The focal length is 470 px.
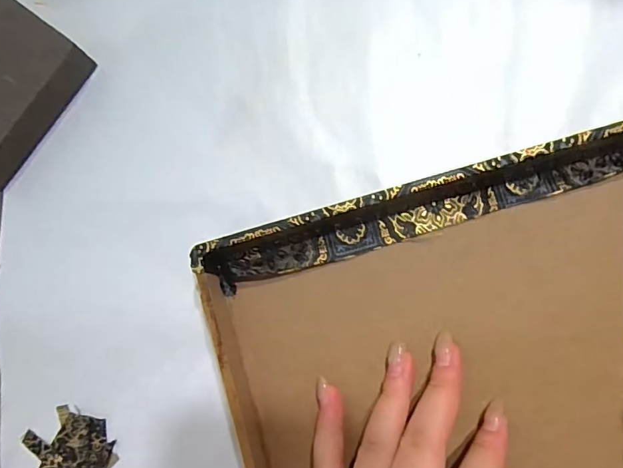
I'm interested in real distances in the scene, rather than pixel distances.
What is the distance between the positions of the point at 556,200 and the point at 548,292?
0.159 feet

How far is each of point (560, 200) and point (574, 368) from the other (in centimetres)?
8.8

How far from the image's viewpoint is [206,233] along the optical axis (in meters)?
0.276

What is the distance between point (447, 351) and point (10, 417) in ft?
0.831

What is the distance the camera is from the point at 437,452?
0.208 metres

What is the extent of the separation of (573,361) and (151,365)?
231 millimetres

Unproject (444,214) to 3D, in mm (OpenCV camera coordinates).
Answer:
(72, -10, 257)

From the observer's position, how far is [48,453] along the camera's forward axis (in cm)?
25.8

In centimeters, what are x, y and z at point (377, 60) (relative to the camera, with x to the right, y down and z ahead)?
(3.8, -9.8, 28.0)

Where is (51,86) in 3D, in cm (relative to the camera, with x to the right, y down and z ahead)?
(-14.4, -8.0, 26.7)

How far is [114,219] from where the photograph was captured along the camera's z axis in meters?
0.280

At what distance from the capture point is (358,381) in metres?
0.252

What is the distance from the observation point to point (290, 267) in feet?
0.837

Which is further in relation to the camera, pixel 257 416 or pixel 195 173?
pixel 195 173

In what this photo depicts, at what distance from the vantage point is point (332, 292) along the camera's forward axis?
26.0cm

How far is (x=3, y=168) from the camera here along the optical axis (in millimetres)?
275

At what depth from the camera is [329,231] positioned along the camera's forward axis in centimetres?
26.2

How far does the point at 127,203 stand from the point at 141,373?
0.101m

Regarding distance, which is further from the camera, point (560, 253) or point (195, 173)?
point (195, 173)

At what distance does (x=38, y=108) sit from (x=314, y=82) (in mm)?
157

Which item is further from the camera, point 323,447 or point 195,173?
point 195,173
